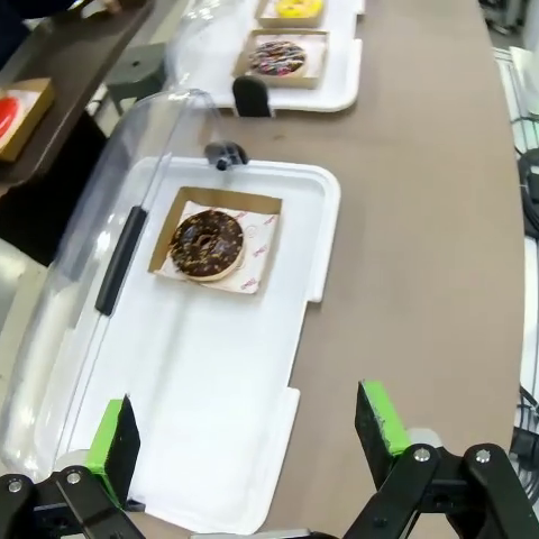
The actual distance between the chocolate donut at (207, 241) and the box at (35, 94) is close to 300 millimetres.
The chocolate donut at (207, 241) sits 489 millimetres from the camera.
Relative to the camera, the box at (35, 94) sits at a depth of 448 millimetres.
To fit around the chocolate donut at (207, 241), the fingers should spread 92 millimetres.
